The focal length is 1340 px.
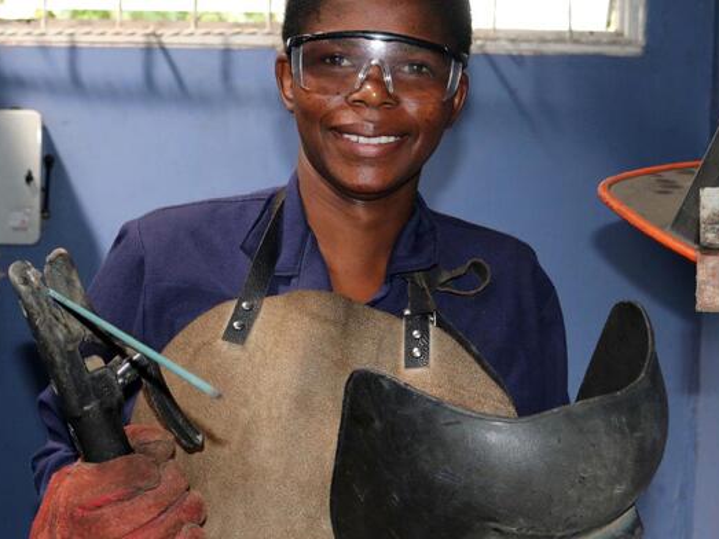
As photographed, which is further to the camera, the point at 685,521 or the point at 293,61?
the point at 685,521

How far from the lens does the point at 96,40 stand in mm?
3236

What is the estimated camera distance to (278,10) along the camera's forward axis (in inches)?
129

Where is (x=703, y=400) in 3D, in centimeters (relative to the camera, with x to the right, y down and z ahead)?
(87, 33, 343)

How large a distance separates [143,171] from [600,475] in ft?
7.35

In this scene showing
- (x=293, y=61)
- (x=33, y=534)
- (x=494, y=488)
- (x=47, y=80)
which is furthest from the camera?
(x=47, y=80)

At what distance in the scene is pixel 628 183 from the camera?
1.25 m

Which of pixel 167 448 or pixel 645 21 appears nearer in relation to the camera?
pixel 167 448

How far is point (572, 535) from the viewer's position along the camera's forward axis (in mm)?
1256

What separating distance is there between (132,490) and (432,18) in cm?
69

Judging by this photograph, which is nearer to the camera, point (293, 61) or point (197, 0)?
point (293, 61)

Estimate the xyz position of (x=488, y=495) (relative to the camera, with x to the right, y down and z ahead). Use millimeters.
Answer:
(116, 203, 1207)

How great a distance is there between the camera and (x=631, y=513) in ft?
4.42

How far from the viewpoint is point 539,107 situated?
11.1 feet

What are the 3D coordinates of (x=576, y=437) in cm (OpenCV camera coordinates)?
(19, 15, 121)

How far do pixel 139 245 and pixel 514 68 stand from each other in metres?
1.81

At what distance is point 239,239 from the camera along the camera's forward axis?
1751 millimetres

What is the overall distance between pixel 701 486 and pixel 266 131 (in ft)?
4.68

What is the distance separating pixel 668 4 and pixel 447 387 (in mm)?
2002

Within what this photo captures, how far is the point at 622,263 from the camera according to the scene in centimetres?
340

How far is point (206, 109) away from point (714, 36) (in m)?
1.29

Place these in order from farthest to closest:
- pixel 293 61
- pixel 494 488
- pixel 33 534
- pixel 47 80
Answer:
pixel 47 80
pixel 293 61
pixel 33 534
pixel 494 488

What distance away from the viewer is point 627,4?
11.1 feet
